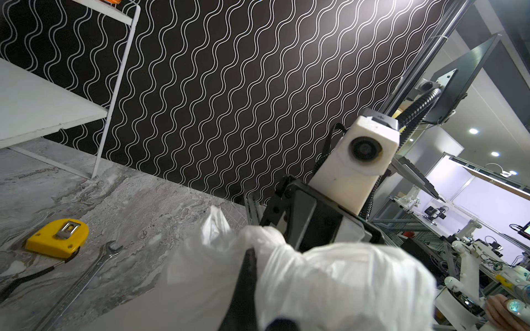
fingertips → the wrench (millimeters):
326
